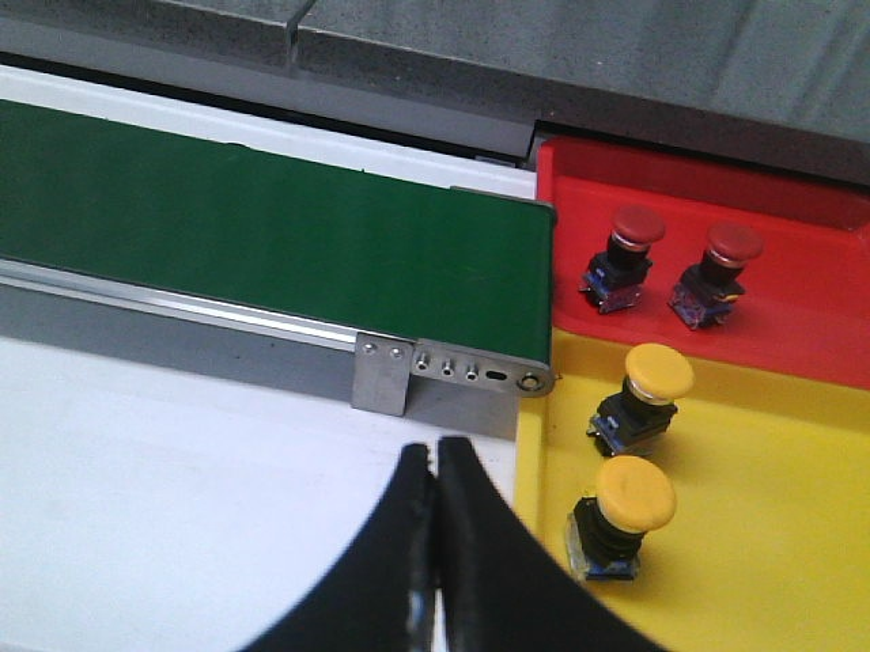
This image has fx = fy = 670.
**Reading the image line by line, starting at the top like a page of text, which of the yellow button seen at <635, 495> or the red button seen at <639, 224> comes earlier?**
the red button

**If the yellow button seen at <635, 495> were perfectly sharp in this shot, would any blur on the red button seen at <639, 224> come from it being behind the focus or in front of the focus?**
behind the focus

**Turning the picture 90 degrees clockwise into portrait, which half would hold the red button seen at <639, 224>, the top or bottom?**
bottom

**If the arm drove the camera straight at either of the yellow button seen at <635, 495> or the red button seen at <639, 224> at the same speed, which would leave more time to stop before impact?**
the red button

